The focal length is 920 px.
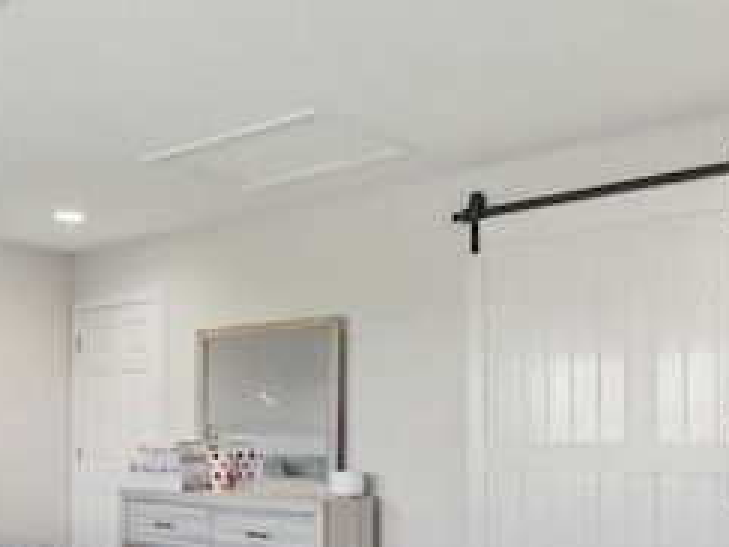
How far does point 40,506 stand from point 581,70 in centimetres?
416

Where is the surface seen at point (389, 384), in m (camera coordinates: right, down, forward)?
(0.11, 0.54, 4.39)

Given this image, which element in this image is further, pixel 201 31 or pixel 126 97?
pixel 126 97

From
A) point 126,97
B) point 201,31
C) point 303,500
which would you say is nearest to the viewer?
point 201,31

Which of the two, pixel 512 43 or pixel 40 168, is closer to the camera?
pixel 512 43

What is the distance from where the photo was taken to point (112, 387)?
18.3 ft

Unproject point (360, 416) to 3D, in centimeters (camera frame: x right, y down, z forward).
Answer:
(-3, 71, 447)

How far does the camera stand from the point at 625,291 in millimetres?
3749

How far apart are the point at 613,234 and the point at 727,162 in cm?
48

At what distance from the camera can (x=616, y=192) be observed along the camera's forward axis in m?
3.83

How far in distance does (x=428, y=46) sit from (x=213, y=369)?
259cm

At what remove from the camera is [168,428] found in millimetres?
5214

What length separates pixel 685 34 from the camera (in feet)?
9.57

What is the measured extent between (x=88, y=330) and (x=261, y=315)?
1512 millimetres

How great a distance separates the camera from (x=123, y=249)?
18.6 ft

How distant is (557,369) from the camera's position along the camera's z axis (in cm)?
386

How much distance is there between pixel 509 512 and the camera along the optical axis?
3.88 metres

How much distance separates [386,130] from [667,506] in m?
1.81

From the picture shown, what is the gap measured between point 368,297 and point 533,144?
1.09 metres

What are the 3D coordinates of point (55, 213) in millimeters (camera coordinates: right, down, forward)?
(-1641, -297, 4899)

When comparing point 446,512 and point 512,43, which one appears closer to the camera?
point 512,43

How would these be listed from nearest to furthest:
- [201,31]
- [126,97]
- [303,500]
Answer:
[201,31]
[126,97]
[303,500]

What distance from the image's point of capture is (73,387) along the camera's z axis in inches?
229
